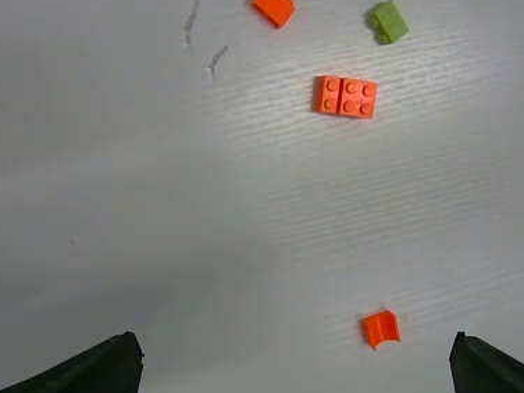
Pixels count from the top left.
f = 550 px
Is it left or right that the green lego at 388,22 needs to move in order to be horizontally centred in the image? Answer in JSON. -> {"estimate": "left"}
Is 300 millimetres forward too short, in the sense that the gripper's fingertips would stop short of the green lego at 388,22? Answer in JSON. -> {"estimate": false}
